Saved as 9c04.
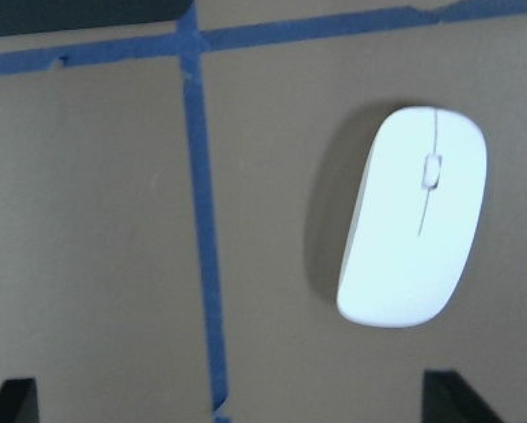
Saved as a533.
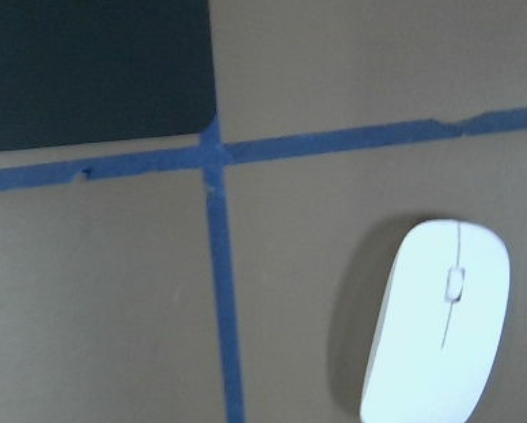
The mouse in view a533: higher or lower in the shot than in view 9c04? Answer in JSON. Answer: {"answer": "lower"}
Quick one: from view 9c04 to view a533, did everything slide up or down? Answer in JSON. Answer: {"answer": "down"}
